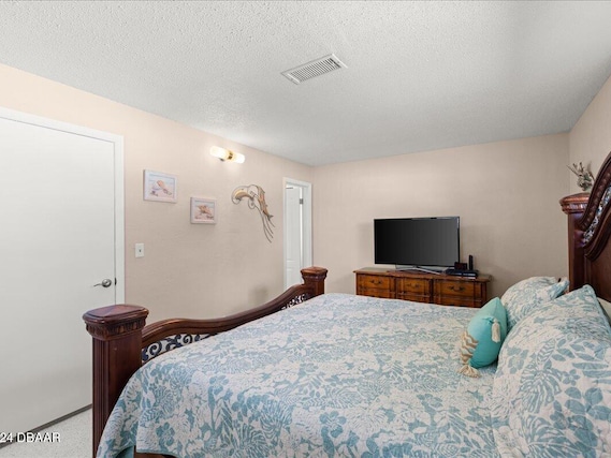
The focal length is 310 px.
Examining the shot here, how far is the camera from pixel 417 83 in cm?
221

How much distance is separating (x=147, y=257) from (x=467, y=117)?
3.25 metres

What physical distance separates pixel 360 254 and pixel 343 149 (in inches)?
62.6

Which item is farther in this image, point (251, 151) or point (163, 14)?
point (251, 151)

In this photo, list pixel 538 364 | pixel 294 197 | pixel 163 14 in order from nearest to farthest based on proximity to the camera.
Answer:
pixel 538 364 → pixel 163 14 → pixel 294 197

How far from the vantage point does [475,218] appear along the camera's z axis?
150 inches

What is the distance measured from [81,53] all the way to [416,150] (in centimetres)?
358

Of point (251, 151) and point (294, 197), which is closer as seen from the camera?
point (251, 151)

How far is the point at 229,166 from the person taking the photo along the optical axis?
3.63m

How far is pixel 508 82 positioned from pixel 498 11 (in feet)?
2.83

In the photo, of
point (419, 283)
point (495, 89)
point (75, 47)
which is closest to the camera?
point (75, 47)

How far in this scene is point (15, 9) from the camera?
5.07 feet

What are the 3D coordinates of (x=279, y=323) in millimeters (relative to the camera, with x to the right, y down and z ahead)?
(-155, 578, 1888)

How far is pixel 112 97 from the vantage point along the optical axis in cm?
251

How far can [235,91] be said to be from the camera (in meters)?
2.39

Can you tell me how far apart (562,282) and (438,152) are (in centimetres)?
291

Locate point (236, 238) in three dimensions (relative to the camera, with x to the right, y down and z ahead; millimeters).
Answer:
(-821, 115, 3729)

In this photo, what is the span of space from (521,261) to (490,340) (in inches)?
114

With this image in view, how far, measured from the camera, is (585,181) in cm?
262

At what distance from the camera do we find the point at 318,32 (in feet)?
5.50

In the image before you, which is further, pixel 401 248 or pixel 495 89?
pixel 401 248

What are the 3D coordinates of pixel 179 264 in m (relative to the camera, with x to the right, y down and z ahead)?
(-1.23, 0.35, 3.08)

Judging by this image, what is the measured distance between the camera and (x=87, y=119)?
2.44 meters
